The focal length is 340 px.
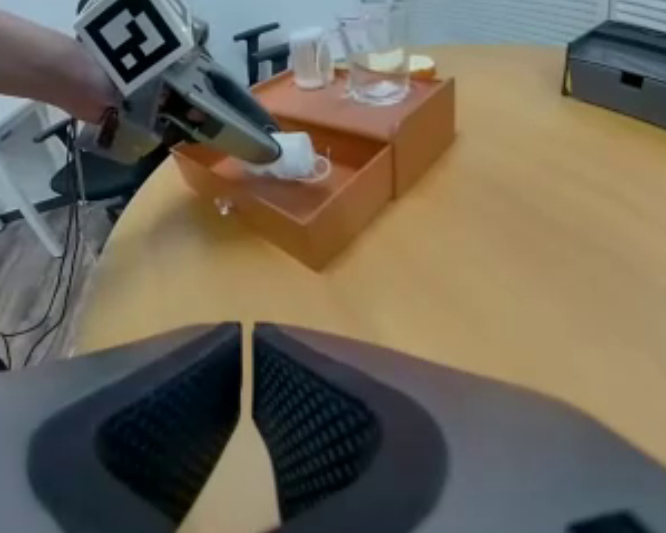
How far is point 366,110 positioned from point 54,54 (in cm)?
30.6

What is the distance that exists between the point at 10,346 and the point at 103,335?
141.8 cm

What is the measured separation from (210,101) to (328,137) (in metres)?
0.157

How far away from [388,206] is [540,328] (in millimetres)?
173

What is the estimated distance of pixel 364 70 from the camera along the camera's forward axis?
317 mm

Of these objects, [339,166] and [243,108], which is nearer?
[243,108]

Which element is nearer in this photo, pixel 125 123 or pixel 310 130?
pixel 125 123

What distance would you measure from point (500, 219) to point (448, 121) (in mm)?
139

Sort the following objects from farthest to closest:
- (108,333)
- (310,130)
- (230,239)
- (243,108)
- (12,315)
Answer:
(12,315) > (310,130) > (230,239) > (243,108) > (108,333)

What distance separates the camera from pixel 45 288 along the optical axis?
1.277 m

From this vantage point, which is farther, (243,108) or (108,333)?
(243,108)

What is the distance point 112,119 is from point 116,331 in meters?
0.185

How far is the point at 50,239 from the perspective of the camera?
1.330 meters

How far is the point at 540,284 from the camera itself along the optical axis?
26.0 centimetres

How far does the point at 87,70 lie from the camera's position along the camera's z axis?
18.2 centimetres

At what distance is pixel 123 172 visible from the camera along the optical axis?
106.9 centimetres

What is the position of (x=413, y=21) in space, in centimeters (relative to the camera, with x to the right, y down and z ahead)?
(41.6, -105.6, 126.2)

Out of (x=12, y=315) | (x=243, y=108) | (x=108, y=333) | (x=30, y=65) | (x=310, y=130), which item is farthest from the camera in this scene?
(x=12, y=315)

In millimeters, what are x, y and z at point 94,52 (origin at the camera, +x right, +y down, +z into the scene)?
(-160, -139, 158)

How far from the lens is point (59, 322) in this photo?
1.154 metres

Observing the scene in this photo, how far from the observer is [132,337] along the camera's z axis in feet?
0.846

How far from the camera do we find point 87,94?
192 mm

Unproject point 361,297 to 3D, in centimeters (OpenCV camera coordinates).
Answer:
(2.3, 2.4, 27.4)
